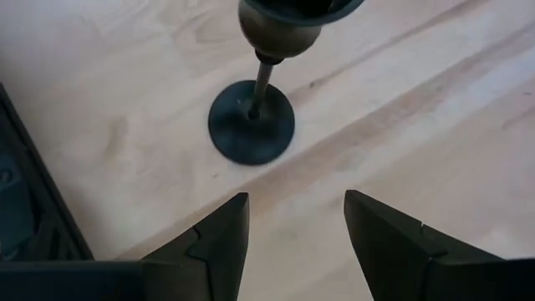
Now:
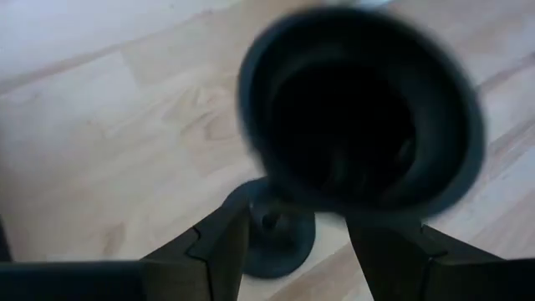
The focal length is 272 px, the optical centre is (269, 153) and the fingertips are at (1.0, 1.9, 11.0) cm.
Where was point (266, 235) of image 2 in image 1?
[250, 122]
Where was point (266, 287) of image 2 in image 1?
[248, 171]
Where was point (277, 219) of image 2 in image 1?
[260, 109]
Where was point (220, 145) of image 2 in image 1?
[211, 49]
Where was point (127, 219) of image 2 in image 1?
[128, 111]
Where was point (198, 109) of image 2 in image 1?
[189, 12]
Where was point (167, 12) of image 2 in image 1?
out of view
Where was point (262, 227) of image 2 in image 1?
[248, 119]
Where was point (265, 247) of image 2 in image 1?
[249, 133]
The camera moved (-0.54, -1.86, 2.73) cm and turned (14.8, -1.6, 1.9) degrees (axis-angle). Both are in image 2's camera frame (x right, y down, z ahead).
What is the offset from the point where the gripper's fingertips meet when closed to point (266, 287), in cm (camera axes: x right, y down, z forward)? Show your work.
In image 1: (248, 171)
Lens distortion: small
Without the rotation = (248, 171) rotated by (-14.8, 1.6, -1.9) degrees = (257, 245)
Shift in y = 245 - 287 = -42 px
Pixels from centre = 245 - 153 = 92 px
Depth = (focal length * move down - pixels from centre * move ahead) / shift = (272 * (-1.86) - 92 * 2.73) / (-42) = (-505.92 - 251.16) / (-42) = -757.08 / (-42) = 18.0 cm
Right of the camera = (x - centre x) * depth / focal length = (266 - 269) * 18.0 / 272 = -0.2 cm
Down from the camera = (y - centre y) * depth / focal length = (287 - 153) * 18.0 / 272 = 8.9 cm
Offset = (right, down, depth) - fingertips = (-0.2, 8.9, 18.0) - (1.0, 1.9, 11.0) = (-1.2, 7.0, 7.0) cm
Between the fingers? no
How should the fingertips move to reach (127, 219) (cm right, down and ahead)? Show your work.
In image 1: (128, 111)
Lens distortion: small
Without the rotation = (128, 111) rotated by (-14.8, 1.6, -1.9) degrees = (138, 186)
Shift in y = 186 - 219 = -33 px
Pixels from centre = 186 - 153 = 33 px
Depth = (focal length * move down - pixels from centre * move ahead) / shift = (272 * (-1.86) - 33 * 2.73) / (-33) = (-505.92 - 90.09) / (-33) = -596.01 / (-33) = 18.1 cm
Right of the camera ~ -9.6 cm
Down from the camera ~ 4.5 cm
Offset = (right, down, depth) - fingertips = (-9.6, 4.5, 18.1) - (1.0, 1.9, 11.0) = (-10.6, 2.6, 7.1) cm
Between the fingers? no
